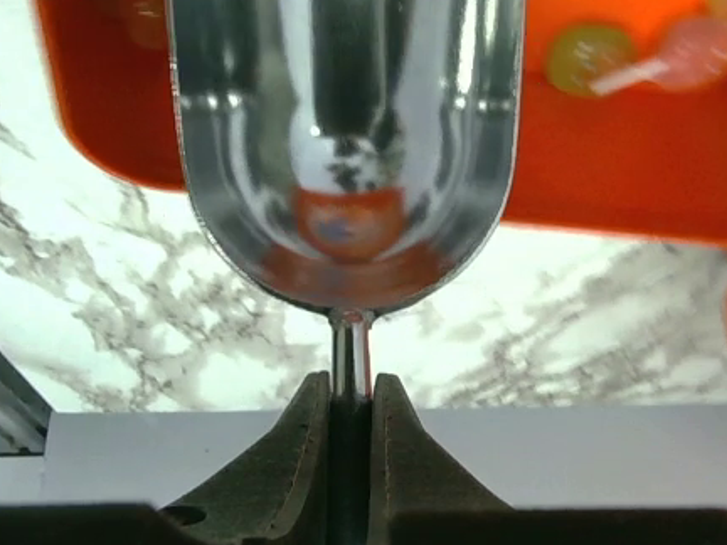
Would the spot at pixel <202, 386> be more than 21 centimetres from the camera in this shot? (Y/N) Y
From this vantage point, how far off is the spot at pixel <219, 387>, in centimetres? Depth: 42.5 centimetres.
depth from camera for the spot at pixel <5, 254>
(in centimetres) The camera is 27.4 centimetres from the spot at pixel <5, 254>.
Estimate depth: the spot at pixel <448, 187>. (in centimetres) The depth is 11.6 centimetres.
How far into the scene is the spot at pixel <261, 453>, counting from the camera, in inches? The depth is 3.8 inches.
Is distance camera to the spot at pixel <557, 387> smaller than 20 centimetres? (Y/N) N
